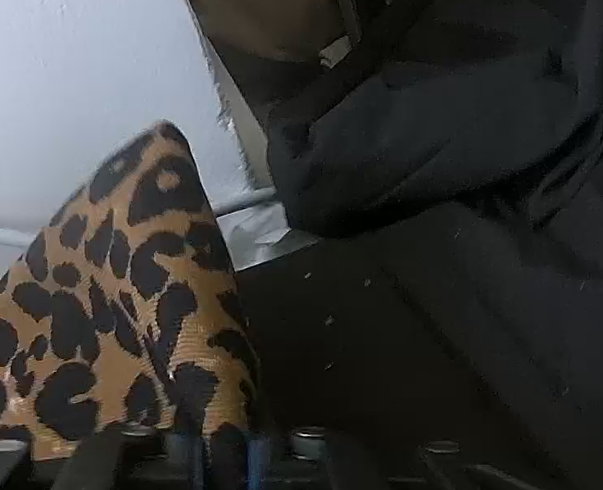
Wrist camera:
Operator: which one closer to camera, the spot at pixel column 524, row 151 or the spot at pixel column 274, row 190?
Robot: the spot at pixel column 524, row 151
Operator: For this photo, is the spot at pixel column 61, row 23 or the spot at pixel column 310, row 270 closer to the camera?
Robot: the spot at pixel column 61, row 23
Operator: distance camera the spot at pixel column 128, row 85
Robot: 238 mm
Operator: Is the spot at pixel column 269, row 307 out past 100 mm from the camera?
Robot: yes
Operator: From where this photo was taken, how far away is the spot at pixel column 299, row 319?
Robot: 250 mm
